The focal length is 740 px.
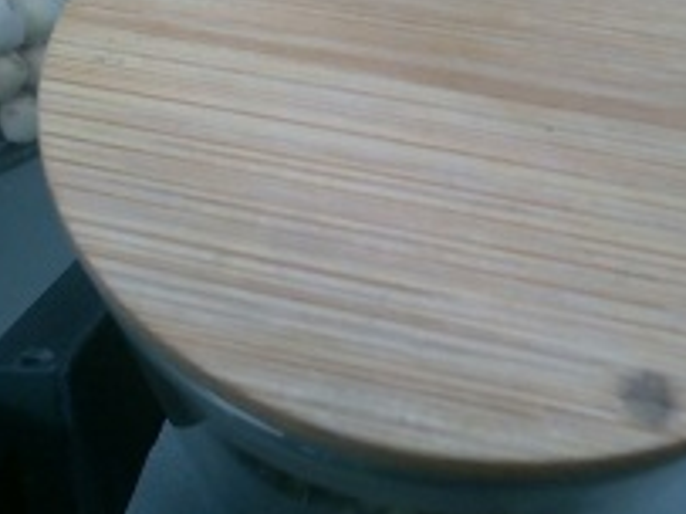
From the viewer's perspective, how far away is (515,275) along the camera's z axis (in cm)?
4.9

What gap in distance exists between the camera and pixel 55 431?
6.9 cm

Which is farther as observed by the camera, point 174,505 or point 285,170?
point 174,505

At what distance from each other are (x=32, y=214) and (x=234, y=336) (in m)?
0.127

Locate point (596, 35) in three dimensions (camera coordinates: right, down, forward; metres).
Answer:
(0.022, -0.019, 0.062)

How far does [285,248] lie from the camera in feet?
0.165

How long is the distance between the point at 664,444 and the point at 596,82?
1.15 inches

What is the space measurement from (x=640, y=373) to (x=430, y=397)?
0.013 m

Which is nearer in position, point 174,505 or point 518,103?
point 518,103

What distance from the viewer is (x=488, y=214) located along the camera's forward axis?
5.2 centimetres

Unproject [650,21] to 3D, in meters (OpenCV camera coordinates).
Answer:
(0.027, -0.020, 0.062)

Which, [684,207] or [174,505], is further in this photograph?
[174,505]

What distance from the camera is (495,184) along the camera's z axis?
5.3cm

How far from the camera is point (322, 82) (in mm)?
58

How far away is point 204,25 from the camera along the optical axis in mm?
61

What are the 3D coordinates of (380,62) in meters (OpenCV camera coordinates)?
(0.003, -0.016, 0.059)

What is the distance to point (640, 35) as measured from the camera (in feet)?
0.202

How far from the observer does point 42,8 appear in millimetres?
151

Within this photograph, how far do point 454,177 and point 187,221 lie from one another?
0.064 feet

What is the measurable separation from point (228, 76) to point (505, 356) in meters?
0.031
